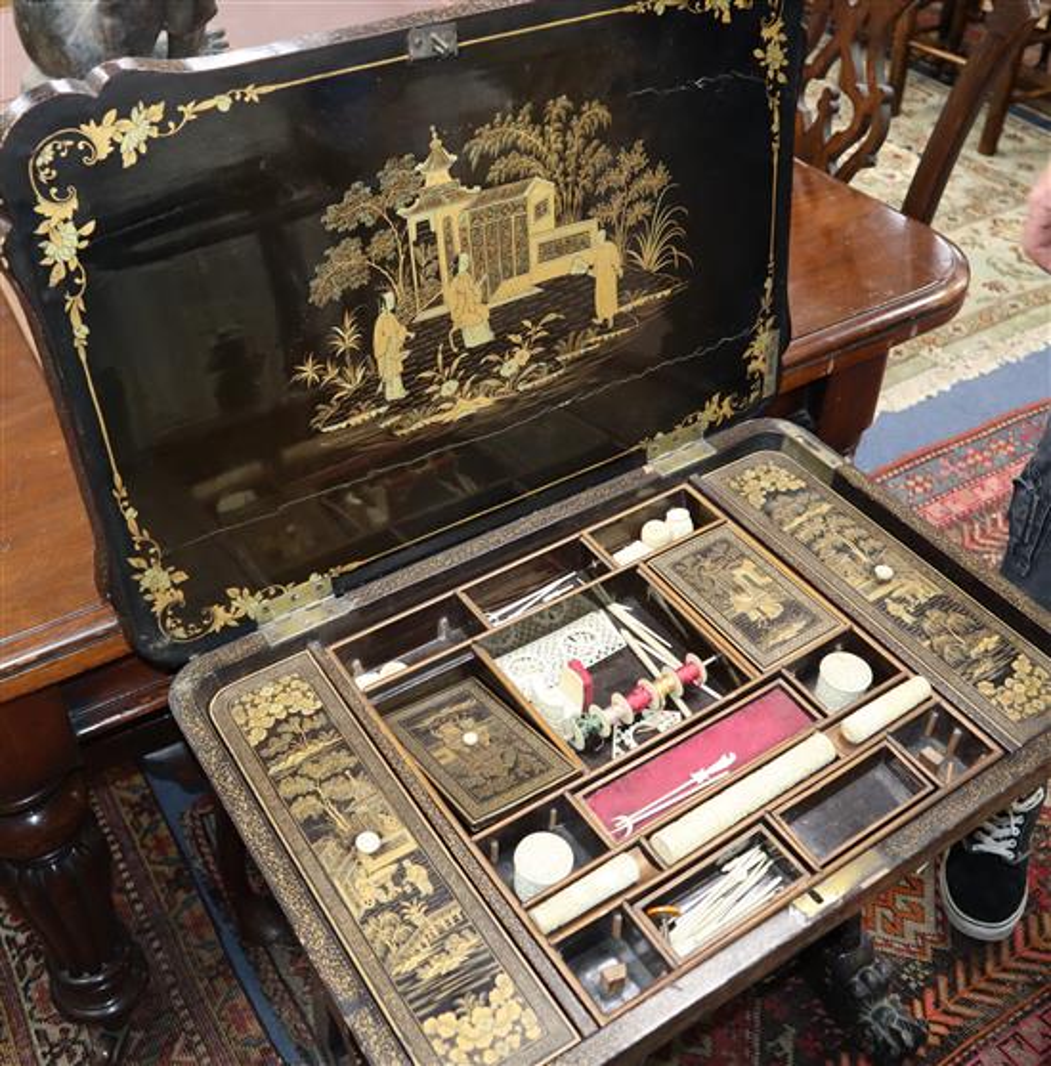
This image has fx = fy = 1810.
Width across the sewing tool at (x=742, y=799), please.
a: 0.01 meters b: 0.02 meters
b
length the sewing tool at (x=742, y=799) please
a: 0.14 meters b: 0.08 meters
a
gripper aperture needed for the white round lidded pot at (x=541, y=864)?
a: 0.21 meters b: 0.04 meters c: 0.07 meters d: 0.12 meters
b
